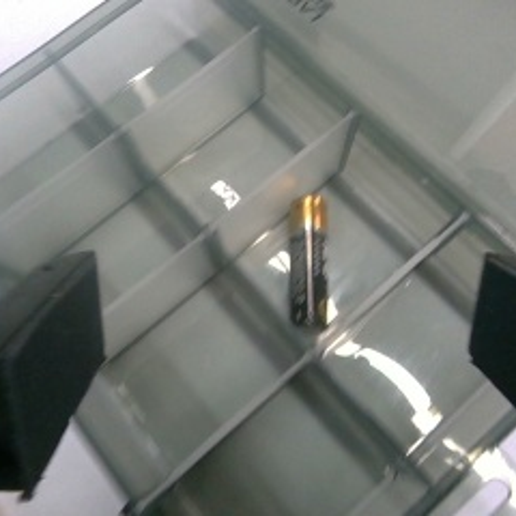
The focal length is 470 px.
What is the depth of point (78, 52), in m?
0.176
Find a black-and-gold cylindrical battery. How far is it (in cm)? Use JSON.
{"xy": [308, 209], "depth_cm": 17.1}
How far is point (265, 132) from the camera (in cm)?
19.8
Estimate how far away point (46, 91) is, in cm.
18.1
